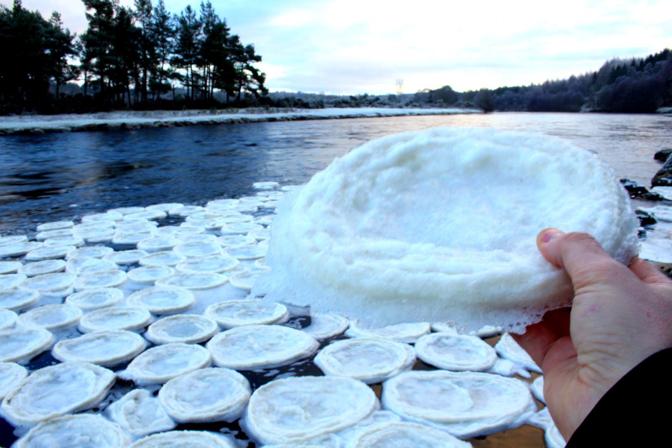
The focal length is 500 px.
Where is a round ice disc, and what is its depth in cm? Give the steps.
Position in the image: (460, 401)
Edge pixels: (383, 394), (535, 407)
Apparent size = √((535 - 383)² + (407 - 394)²) = 153 px
Actual size ≈ 28.0 cm
Depth = focal length · actual size / apparent size = 500 · 28.0 / 153 = 91.5 cm
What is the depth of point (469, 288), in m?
0.57
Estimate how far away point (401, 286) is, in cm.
59.0
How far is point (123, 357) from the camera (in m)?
1.08
